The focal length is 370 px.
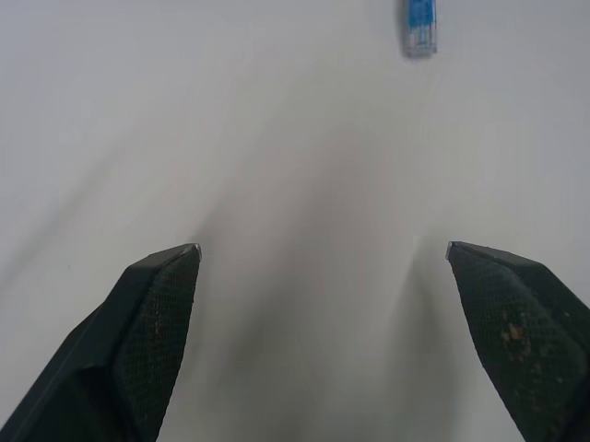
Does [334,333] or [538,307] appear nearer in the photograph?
[538,307]

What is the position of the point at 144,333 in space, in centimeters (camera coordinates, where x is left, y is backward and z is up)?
(2.7, -6.5, -2.0)

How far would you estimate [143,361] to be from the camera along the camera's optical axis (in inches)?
2.56

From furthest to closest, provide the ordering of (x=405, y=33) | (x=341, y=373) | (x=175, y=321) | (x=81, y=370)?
(x=405, y=33) > (x=341, y=373) > (x=175, y=321) > (x=81, y=370)

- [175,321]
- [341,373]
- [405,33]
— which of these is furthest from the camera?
[405,33]

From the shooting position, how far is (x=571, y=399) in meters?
0.06

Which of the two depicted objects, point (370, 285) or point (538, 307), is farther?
point (370, 285)

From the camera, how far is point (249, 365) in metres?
0.11

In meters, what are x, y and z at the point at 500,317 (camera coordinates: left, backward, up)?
(-0.043, -0.075, -0.020)

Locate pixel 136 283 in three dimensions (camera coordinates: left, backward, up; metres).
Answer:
(0.031, -0.071, -0.012)

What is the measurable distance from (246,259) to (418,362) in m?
0.07

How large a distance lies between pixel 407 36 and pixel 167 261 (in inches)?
5.67

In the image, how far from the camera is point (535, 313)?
0.07 meters

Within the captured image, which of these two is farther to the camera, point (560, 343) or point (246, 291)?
point (246, 291)

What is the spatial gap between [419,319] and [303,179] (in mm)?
65

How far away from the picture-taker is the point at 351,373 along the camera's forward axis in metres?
0.12

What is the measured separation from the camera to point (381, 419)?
11.1 centimetres

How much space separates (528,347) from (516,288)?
0.01m

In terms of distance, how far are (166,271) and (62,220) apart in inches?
3.19

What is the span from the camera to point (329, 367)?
116mm

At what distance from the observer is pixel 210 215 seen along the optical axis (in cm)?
13.2

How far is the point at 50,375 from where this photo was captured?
5.7 centimetres

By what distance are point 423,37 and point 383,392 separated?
147 millimetres
